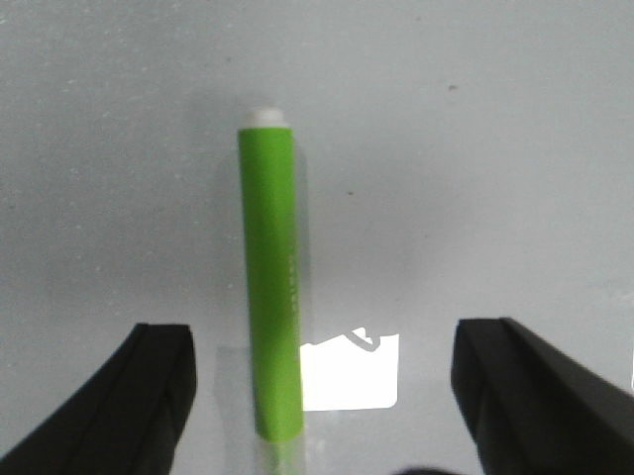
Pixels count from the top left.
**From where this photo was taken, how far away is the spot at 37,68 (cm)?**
14.0

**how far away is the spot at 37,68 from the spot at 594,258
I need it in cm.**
18.3

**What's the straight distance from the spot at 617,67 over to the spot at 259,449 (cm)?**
17.0

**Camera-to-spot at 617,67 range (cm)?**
15.8

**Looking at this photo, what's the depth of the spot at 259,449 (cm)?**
16.0

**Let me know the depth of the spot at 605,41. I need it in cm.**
15.7

